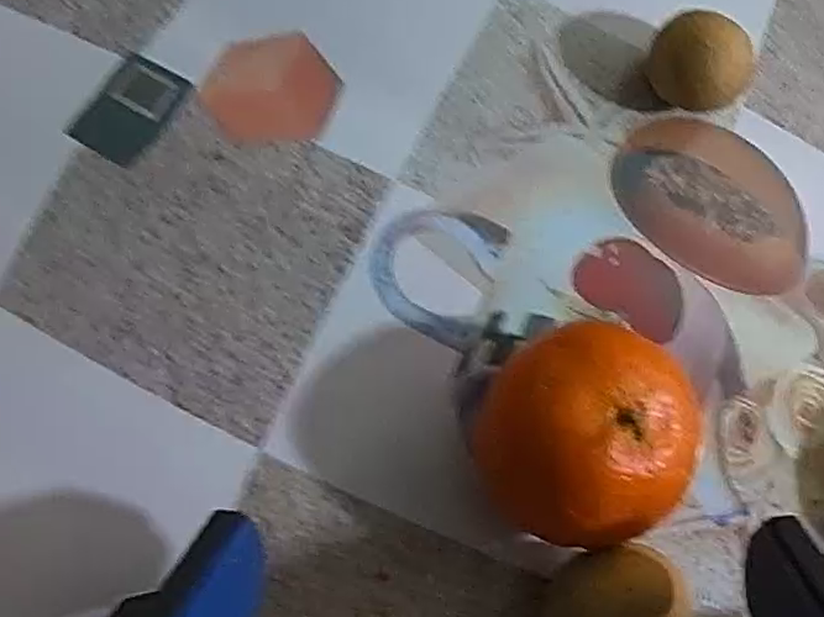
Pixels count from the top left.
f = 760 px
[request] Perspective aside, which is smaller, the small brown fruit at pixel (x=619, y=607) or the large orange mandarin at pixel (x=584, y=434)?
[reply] The small brown fruit
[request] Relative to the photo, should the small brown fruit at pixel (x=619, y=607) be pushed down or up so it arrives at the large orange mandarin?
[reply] Up
